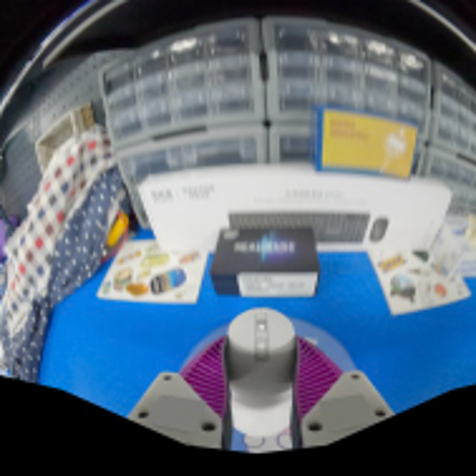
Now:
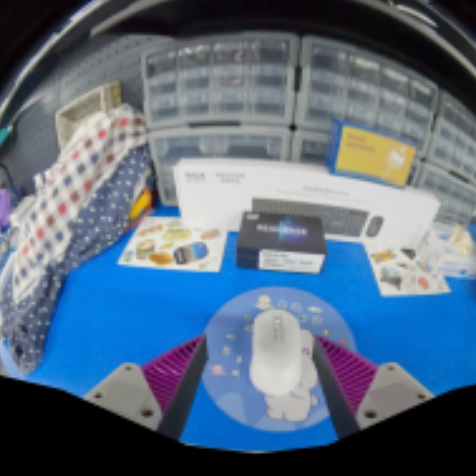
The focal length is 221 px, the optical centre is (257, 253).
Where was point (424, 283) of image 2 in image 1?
[441, 290]
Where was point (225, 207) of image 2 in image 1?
[200, 226]
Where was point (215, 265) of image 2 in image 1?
[192, 294]
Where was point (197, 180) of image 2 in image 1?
[164, 198]
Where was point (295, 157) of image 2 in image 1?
[275, 158]
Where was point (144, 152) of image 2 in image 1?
[115, 174]
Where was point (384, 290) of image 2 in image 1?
[395, 306]
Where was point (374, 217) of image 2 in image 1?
[376, 219]
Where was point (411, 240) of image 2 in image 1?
[423, 240]
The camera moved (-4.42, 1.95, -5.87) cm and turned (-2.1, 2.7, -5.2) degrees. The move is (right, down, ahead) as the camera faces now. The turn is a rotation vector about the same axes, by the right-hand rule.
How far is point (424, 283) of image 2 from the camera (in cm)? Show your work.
Same point in image 1: (441, 290)
Lens distortion: too large to triangulate
Estimated depth ≈ 35.4 cm
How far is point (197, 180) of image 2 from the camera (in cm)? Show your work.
Same point in image 1: (164, 198)
Lens distortion: too large to triangulate
Estimated depth ≈ 36.2 cm
